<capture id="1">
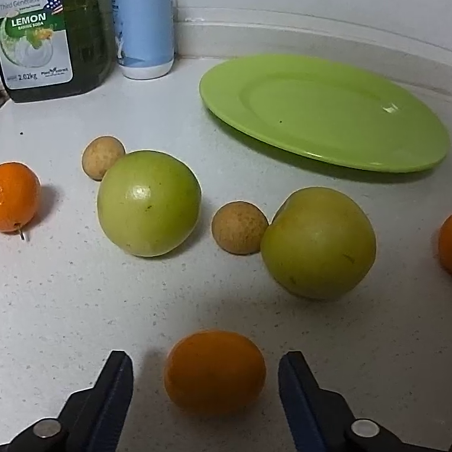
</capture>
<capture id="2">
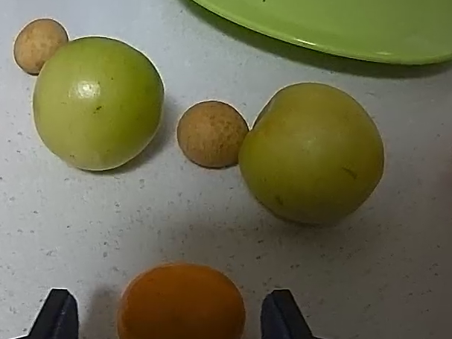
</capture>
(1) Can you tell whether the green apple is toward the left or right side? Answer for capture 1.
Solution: right
